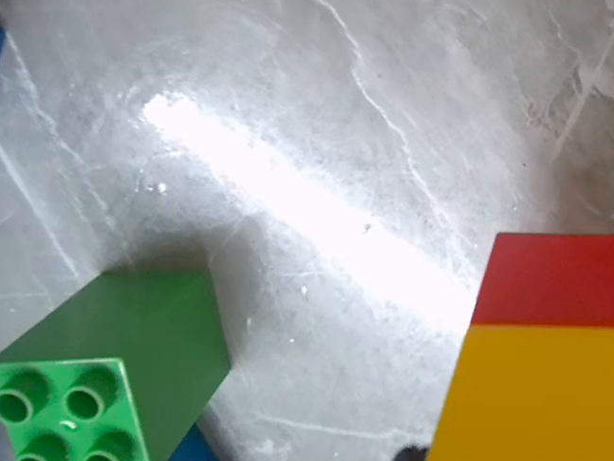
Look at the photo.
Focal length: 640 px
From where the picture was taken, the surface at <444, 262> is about 180 millimeters away.
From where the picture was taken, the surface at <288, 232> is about 192 millimeters away.
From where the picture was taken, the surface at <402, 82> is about 164 millimeters away.
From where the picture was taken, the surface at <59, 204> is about 211 millimeters away.
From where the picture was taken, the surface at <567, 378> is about 98 millimeters away.
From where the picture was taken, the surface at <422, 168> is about 172 millimeters away.
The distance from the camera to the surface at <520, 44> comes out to 150 millimeters.
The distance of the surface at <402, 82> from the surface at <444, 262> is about 49 millimeters.
